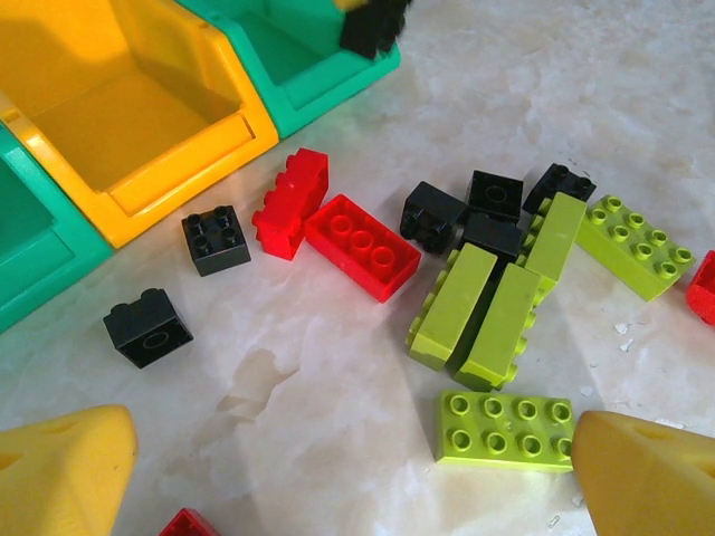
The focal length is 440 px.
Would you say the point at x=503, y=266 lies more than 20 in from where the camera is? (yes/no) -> no
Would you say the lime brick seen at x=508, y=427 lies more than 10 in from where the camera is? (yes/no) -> no
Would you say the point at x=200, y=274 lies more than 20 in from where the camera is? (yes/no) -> no
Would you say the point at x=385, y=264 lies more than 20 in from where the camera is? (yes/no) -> no
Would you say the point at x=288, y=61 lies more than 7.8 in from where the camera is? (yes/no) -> yes
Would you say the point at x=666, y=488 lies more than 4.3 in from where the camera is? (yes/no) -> no
